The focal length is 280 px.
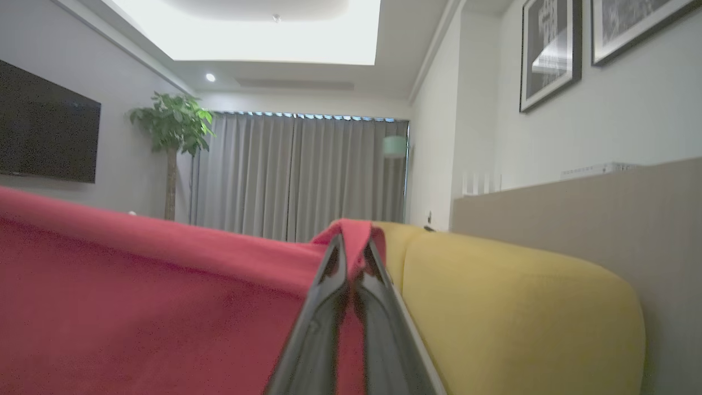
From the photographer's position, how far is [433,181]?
7.609 ft

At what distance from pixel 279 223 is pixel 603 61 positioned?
3.48 m

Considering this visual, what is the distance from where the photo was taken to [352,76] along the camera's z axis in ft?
11.16

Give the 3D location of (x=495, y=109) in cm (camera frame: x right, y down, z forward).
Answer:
(94.8, -57.6, 186.7)

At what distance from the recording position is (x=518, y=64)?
1647mm

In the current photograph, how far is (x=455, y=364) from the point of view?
2.202 feet

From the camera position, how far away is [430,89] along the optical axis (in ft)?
8.94

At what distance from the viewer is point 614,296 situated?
0.50 metres

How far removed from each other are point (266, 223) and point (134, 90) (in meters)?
2.04

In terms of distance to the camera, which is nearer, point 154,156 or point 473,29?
point 473,29

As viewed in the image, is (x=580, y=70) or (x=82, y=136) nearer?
(x=580, y=70)

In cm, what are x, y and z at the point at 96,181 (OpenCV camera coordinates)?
(-229.8, -14.4, 243.5)

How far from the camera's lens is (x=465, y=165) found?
1.84 m

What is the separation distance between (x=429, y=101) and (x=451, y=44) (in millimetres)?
632

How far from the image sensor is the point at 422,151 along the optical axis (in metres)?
2.85

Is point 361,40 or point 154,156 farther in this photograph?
point 154,156

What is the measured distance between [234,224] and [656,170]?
3.96 metres
